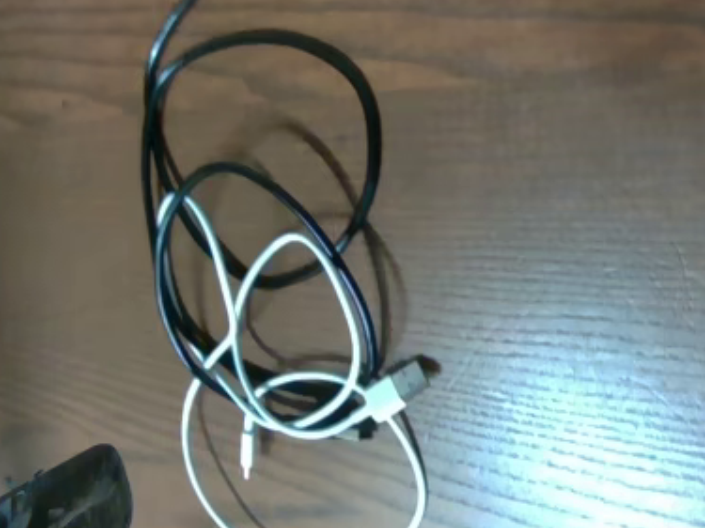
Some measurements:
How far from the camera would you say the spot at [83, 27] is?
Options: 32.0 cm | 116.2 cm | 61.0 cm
32.0 cm

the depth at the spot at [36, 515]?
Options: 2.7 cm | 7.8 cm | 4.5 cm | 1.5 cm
7.8 cm

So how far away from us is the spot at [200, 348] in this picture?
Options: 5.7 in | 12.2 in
12.2 in

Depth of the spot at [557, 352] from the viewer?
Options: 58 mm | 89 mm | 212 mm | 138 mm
212 mm

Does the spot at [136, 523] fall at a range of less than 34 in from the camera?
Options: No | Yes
Yes

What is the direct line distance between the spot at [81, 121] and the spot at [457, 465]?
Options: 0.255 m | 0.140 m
0.255 m

